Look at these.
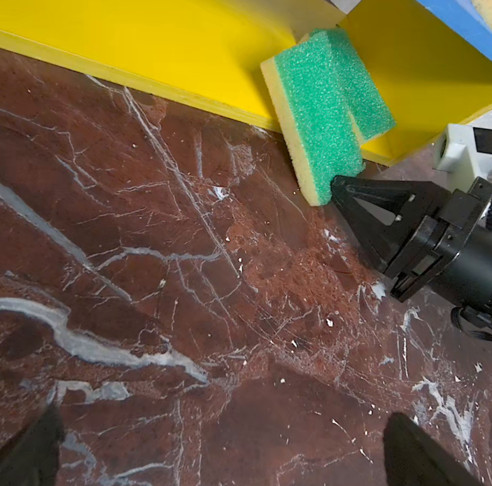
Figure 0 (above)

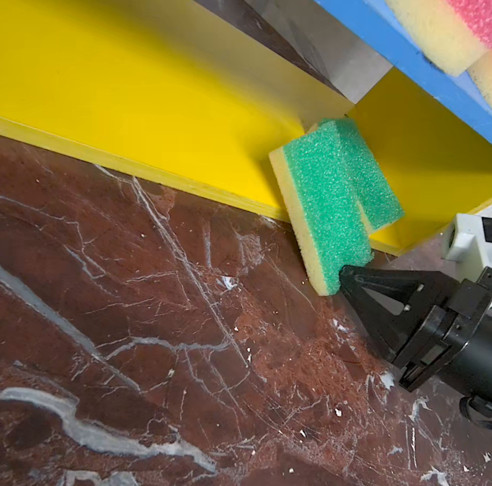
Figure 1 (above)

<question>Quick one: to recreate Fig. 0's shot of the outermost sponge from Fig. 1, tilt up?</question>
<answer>no</answer>
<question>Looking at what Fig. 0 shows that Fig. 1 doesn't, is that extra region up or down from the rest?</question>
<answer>down</answer>
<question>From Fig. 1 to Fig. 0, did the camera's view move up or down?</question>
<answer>down</answer>
